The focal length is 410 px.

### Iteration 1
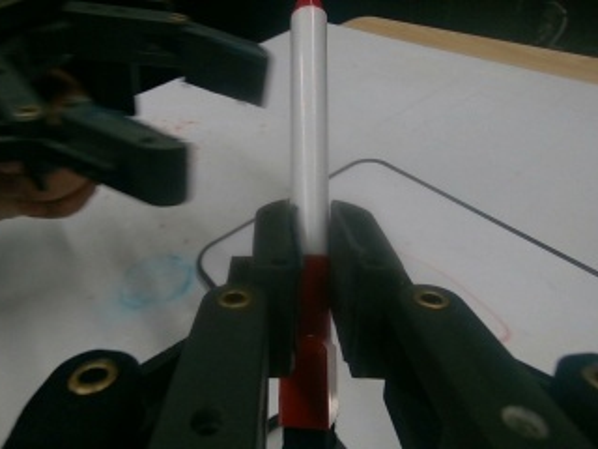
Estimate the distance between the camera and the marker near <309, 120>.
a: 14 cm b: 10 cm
b
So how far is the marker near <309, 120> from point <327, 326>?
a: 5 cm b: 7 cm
a
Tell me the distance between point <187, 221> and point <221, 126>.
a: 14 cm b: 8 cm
a
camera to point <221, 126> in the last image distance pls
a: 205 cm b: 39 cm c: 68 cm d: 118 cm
b

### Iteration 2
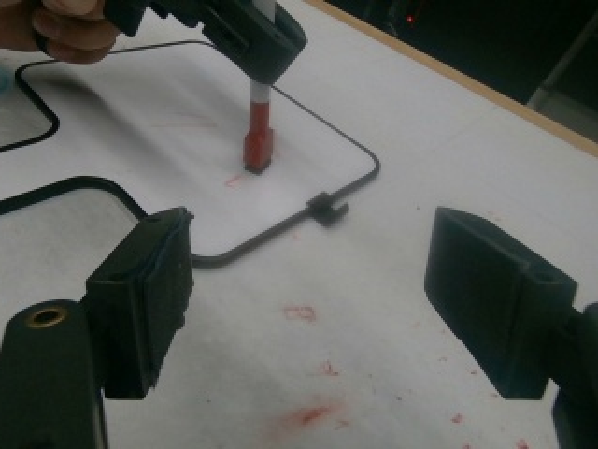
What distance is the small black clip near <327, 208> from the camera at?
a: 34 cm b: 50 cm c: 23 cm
c
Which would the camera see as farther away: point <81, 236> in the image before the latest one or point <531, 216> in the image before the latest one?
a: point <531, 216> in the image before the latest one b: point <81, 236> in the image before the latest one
b

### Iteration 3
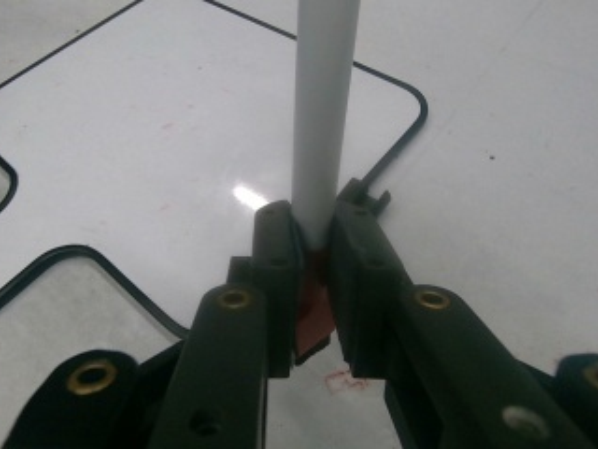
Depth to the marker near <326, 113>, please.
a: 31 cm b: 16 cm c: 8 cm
c
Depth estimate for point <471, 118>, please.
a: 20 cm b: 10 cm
a
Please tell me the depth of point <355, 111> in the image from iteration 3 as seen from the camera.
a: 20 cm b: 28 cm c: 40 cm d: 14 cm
a
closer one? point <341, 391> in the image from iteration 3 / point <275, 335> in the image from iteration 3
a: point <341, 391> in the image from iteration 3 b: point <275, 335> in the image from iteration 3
b
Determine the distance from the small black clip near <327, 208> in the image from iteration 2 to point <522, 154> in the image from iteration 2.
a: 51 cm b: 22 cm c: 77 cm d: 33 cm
b
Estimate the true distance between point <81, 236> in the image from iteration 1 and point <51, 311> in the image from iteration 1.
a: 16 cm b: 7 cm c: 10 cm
b
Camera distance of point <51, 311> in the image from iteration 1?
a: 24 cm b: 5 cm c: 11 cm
a
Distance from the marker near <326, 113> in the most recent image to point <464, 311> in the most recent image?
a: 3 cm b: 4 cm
b
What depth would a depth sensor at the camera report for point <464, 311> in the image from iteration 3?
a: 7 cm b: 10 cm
a
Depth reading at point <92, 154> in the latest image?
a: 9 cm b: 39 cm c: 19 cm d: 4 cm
c
